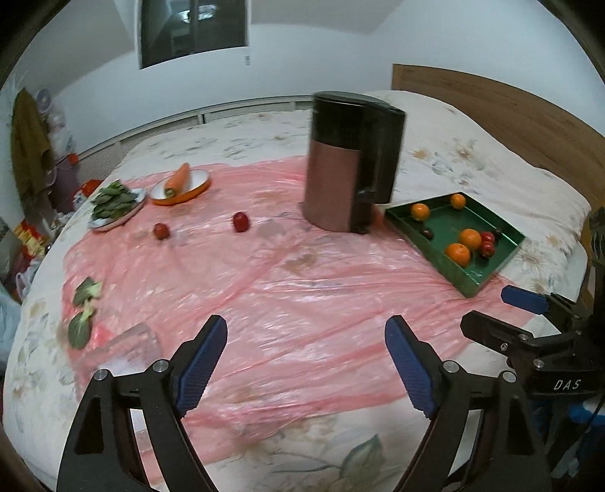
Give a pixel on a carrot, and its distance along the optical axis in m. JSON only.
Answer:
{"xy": [180, 185], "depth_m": 0.487}

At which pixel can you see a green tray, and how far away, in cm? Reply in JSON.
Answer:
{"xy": [479, 284], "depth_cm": 25.5}

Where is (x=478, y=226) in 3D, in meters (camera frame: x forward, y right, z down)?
(0.424, 0.408, -0.066)

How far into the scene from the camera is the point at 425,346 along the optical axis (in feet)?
0.269

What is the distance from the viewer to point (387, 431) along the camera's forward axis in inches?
6.07

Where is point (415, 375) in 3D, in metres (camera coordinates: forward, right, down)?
(0.075, 0.044, 0.047)

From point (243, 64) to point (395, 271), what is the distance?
202.3 centimetres

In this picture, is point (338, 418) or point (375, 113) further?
point (375, 113)

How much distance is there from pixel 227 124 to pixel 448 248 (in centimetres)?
126.5

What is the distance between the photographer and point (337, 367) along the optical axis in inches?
8.14

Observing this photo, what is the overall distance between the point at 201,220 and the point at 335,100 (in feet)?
1.062

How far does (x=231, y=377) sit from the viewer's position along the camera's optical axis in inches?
7.83

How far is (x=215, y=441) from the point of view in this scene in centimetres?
15.0

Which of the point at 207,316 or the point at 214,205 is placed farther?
the point at 214,205

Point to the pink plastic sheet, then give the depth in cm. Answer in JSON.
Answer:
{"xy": [284, 303], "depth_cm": 27.2}

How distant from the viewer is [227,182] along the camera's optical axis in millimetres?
537

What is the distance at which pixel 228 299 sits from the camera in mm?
278

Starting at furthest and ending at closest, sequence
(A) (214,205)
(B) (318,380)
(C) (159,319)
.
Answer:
(A) (214,205)
(C) (159,319)
(B) (318,380)

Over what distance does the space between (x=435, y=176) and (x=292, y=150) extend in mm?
469

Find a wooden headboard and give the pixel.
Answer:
(511, 113)

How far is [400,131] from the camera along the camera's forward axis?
9.86 inches
